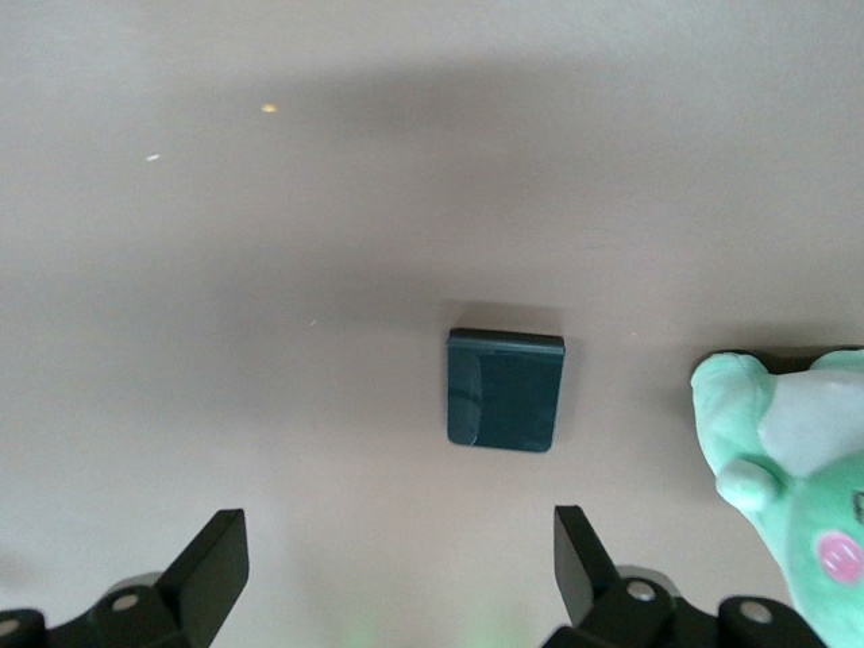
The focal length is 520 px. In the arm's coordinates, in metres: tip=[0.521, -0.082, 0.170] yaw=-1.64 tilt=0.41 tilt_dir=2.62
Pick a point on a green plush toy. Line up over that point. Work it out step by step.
Green plush toy: at (780, 438)
Going straight down, the gripper lands at: (469, 290)
Gap right in the picture ≈ 0.158 m
Gap up in the picture ≈ -0.031 m
Picture right, in the arm's axes = (cos(yaw), sin(yaw)) = (cos(-1.64), sin(-1.64)) = (-0.069, -0.998)
Picture up, in the arm's axes = (-sin(yaw), cos(yaw)) = (0.998, -0.069)
Move = gap right × picture right + gap up × picture up = 0.158 × (-0.069, -0.998) + (-0.031) × (0.998, -0.069) = (-0.042, -0.156) m
New position = tip + move = (0.521, -0.082) + (-0.042, -0.156) = (0.479, -0.238) m
Length of the move = √((-0.042)² + (-0.156)²) = 0.162 m
Lined up to begin with (within 0.02 m)? 0.162 ≥ 0.02, so no
